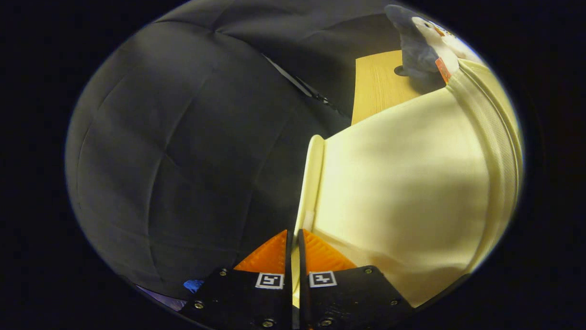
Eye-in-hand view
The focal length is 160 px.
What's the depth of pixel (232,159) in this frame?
53.0 centimetres.
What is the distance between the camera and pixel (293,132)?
64.9 centimetres.
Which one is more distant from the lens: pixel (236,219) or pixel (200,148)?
Pixel (236,219).
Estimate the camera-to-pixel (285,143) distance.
63.6 centimetres.
